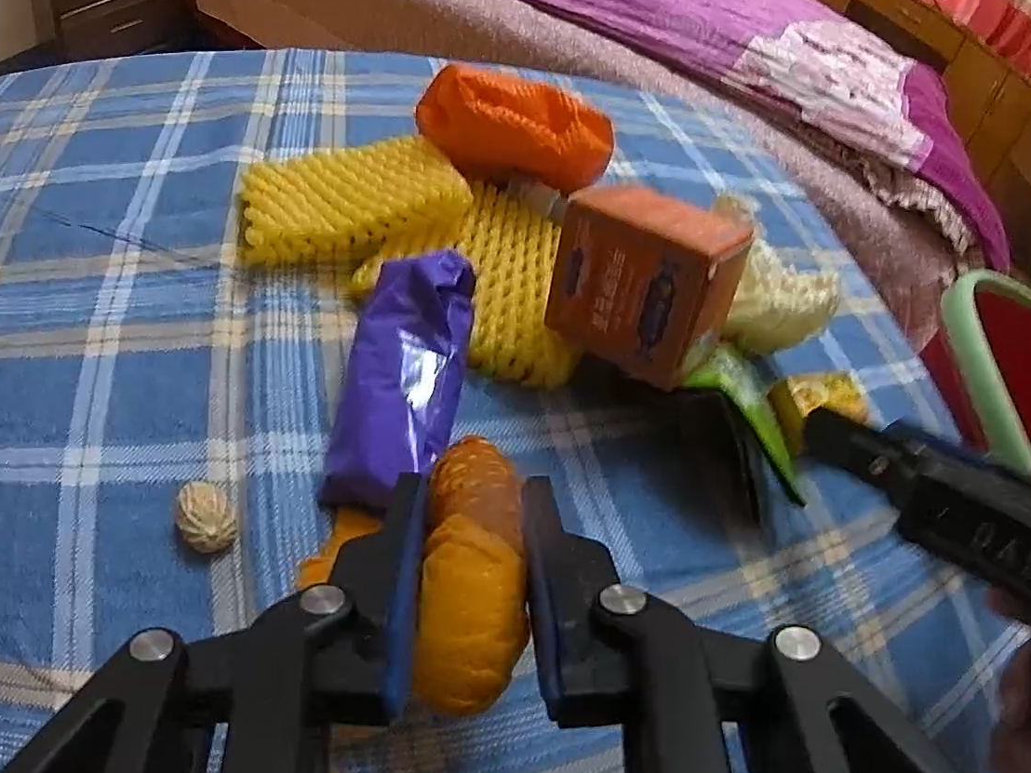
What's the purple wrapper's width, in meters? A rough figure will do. approximately 0.03 meters
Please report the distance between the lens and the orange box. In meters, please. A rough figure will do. approximately 0.15 meters
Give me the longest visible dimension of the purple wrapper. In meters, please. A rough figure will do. approximately 0.07 meters
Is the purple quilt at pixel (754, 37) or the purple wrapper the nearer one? the purple wrapper
